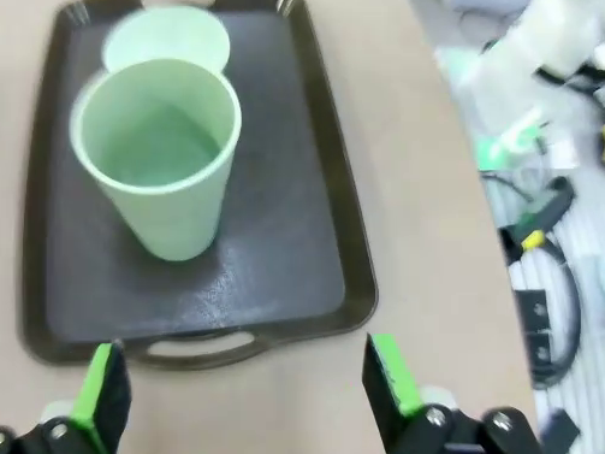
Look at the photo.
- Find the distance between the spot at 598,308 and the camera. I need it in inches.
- Along the camera's viewing axis, the spot at 598,308 is 23.5 inches out.
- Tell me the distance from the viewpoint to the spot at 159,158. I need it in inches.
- Seen from the camera, the spot at 159,158 lies at a depth of 11.8 inches.
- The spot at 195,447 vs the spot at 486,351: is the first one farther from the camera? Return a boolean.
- false
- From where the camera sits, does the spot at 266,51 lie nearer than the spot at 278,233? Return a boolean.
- false
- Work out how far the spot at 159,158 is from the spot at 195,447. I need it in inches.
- Going straight from the spot at 159,158 to the spot at 195,447 covers 8.7 inches.
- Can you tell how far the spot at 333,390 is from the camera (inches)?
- The distance between the lens and the spot at 333,390 is 13.4 inches.
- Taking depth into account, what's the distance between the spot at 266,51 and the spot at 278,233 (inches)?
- In the real scene, the spot at 266,51 and the spot at 278,233 are separated by 8.2 inches, point to point.
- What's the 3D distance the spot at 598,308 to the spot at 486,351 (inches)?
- Straight-line distance, the spot at 598,308 to the spot at 486,351: 15.0 inches.
